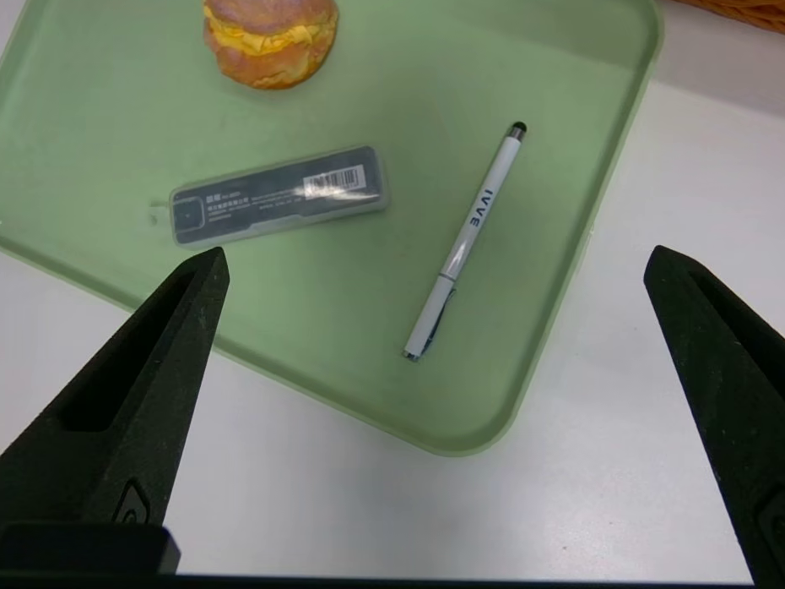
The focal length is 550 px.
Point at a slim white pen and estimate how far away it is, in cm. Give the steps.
Location: (441, 294)
Endpoints: (411, 359), (521, 123)
Span in pixels = sqrt((521 - 411)**2 + (359 - 123)**2) = 260 px
Actual span ~ 13.9 cm
Distance from the camera = focal length * actual span / span in pixels = 550 * 13.9 / 260 = 29.4 cm
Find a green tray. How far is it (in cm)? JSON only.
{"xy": [115, 121], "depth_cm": 34.6}
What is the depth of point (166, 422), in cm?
8.7
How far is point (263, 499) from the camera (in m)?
0.301
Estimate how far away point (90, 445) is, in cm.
7.0
